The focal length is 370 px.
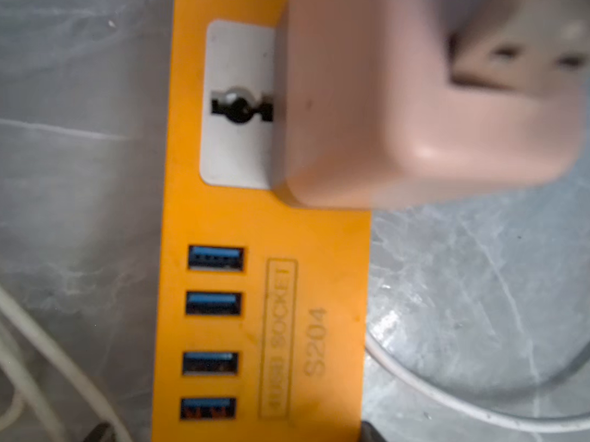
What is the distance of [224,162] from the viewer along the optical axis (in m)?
0.081

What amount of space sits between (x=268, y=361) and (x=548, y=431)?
11.7cm

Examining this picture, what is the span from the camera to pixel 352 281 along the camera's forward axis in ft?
0.296

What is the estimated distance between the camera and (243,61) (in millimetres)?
83

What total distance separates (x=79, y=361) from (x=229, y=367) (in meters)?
0.050

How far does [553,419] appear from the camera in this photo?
0.144 meters

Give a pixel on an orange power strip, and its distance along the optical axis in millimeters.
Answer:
[262, 345], 83 millimeters

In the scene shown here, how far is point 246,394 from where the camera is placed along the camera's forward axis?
0.268ft

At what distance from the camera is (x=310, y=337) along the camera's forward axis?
8.6 centimetres

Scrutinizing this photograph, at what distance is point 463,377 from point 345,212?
8.3 cm

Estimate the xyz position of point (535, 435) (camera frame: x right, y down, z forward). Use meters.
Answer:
(0.084, 0.072, 0.144)

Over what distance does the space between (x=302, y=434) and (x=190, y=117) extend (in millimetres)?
73

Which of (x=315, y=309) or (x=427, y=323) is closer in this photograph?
(x=315, y=309)

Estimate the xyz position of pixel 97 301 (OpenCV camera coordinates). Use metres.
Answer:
(-0.057, 0.022, 0.097)

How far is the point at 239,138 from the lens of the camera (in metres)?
0.082

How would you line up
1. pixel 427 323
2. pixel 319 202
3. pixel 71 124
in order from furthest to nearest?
pixel 427 323, pixel 71 124, pixel 319 202

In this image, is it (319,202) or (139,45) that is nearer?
(319,202)

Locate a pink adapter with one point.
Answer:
(431,84)

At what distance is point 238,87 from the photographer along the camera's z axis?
0.270ft
